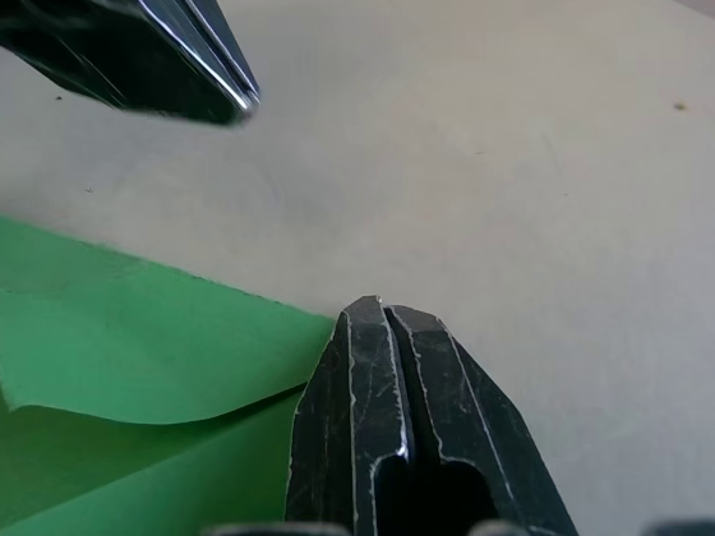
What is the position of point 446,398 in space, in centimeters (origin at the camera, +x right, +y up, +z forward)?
(1.2, -1.7, 6.6)

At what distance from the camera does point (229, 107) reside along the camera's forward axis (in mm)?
90

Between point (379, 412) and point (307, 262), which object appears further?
point (307, 262)

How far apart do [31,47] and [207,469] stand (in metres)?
0.08

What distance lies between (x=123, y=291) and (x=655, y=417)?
109 mm

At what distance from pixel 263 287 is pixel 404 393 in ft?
0.17

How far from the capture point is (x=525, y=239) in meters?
0.12

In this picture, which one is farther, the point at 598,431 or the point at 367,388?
the point at 598,431

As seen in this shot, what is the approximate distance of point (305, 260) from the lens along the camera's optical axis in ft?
0.38

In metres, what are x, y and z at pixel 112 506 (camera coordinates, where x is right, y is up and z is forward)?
(-0.039, -0.038, 0.079)

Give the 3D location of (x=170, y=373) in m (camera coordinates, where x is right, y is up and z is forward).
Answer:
(-0.036, -0.020, 0.096)

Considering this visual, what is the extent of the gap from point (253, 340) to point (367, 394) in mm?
42

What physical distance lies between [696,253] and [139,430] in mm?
126

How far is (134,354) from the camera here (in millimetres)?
98

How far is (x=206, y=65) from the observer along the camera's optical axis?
86mm

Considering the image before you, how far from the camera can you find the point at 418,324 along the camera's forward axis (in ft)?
0.26

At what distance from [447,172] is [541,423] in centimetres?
6.7

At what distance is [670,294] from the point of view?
0.362 ft

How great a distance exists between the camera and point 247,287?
112mm

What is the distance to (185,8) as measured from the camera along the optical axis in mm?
86

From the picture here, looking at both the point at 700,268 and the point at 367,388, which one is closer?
the point at 367,388
